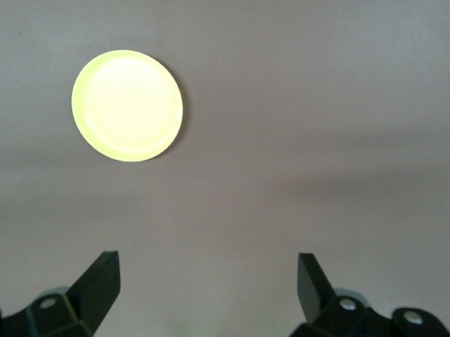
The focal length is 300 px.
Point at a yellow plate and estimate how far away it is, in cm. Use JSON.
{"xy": [126, 98], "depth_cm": 51.5}
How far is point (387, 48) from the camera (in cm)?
49.6
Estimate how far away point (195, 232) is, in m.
0.571
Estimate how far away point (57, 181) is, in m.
0.552
